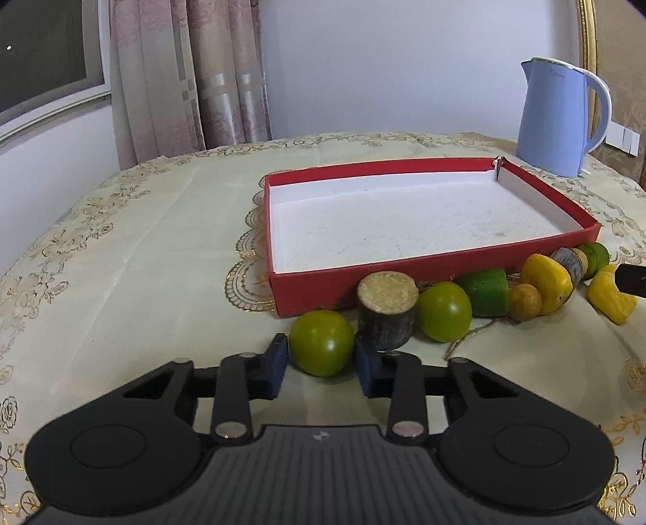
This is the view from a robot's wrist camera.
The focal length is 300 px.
Give me the direct distance from the spot at pixel column 544, row 224 to the spot at pixel column 259, row 269.
A: 30.1 cm B: 43.0 cm
A: 30.1 cm
I need the actual distance from the spot at pixel column 202, row 165 to the spot at pixel column 203, row 117, not the on-screen one.
A: 84.7 cm B: 161.0 cm C: 44.5 cm D: 23.4 cm
C: 44.5 cm
What distance is the spot at pixel column 143, row 384 from the camera at?
A: 12.7 cm B: 7.5 cm
B: 7.5 cm
Compute the depth of the spot at pixel column 202, row 165 in camera coordinates.
A: 31.0 cm B: 48.2 cm
B: 48.2 cm
What distance separates the spot at pixel column 259, row 269 from the camera?
A: 77.6 cm B: 35.2 cm C: 52.3 cm D: 23.7 cm
D: 23.7 cm
How far back from the lens is the spot at pixel column 147, row 406?
A: 6.2 cm B: 1.4 cm C: 0.7 cm D: 2.9 cm
A: 6.2 cm
